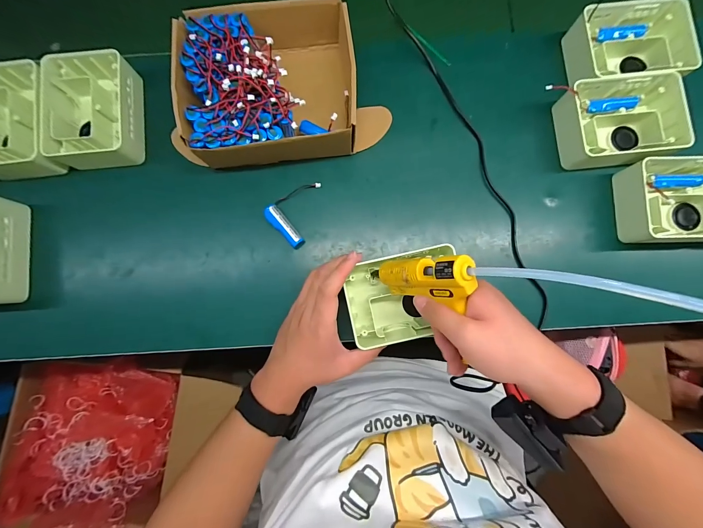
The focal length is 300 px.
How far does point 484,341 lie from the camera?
0.270 m

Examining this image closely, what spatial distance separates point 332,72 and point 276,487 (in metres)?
0.594

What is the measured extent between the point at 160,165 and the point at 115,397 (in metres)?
0.687

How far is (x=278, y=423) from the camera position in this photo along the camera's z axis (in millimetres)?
353

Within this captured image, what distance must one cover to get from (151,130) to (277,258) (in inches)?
10.60

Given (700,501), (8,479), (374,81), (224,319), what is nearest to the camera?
(700,501)

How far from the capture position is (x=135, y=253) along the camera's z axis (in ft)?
1.393

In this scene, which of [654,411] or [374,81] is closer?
[374,81]

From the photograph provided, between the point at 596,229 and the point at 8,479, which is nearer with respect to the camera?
the point at 596,229

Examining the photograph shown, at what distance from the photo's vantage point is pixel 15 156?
0.425 m

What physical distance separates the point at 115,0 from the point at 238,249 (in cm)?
87.6

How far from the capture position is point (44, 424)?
764 millimetres

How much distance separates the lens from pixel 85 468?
2.539 ft

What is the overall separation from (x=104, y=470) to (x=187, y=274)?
758mm

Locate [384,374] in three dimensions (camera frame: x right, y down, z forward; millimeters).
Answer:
(53, 179, 492)

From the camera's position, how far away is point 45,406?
2.560 feet

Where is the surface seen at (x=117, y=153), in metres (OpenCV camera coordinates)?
(-0.308, -0.145, 0.398)

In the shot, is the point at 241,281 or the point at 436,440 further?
the point at 241,281

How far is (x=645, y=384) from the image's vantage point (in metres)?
0.797

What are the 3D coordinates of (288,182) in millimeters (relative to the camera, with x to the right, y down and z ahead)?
(-90, -116, 432)

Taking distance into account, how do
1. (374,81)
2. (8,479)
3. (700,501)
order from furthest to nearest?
(8,479) → (374,81) → (700,501)

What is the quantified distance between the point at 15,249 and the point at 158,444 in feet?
2.134

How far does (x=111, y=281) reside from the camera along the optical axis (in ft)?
1.361
